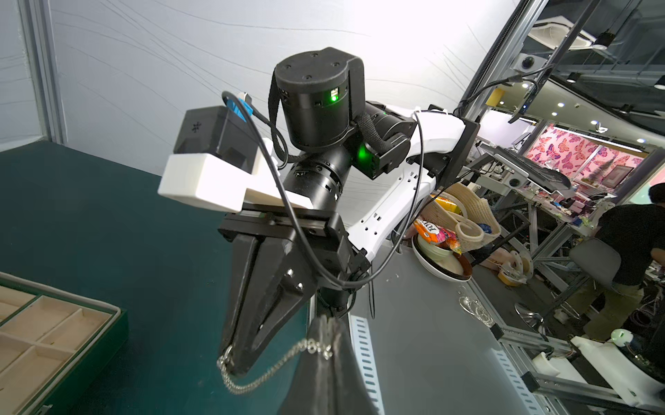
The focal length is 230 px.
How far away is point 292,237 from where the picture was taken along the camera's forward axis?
16.4cm

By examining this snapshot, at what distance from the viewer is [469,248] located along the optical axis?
695mm

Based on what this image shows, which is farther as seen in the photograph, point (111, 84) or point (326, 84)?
point (111, 84)

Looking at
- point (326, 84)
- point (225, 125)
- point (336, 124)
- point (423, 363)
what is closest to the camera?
point (225, 125)

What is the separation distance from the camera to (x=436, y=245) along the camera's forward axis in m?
0.707

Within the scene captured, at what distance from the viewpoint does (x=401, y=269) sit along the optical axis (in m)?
0.690

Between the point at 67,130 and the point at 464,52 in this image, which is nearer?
the point at 464,52

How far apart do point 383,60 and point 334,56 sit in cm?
45.7

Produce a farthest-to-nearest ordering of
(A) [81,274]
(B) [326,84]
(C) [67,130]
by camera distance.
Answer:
(C) [67,130] → (A) [81,274] → (B) [326,84]

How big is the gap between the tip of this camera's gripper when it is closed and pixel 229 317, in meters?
0.089

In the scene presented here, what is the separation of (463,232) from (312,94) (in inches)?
27.32

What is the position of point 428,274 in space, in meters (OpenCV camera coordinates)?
(0.308, 0.214, 0.720)

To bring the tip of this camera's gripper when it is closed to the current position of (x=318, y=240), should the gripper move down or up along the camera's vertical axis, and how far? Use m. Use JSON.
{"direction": "up", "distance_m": 0.022}

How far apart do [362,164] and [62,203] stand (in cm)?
60.5

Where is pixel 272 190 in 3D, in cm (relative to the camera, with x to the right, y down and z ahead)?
(-3.6, -0.6, 14.6)

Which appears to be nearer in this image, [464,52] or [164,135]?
[464,52]

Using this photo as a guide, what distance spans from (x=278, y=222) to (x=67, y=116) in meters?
0.827

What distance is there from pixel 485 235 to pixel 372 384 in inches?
20.87

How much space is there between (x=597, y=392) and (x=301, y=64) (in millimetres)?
901

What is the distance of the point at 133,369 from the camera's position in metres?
0.301

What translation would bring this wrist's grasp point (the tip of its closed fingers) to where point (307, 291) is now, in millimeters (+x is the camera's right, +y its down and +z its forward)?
(-18, 19, 95)

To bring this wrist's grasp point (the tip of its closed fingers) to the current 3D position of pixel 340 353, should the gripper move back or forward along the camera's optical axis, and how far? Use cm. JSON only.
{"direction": "back", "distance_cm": 2.2}

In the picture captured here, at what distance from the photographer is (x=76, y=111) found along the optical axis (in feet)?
2.020

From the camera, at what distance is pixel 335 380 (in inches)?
2.79

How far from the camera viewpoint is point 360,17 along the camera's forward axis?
53.1 cm

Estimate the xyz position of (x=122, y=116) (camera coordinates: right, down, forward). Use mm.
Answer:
(-552, -210, 622)

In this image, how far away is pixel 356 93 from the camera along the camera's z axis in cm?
19.4
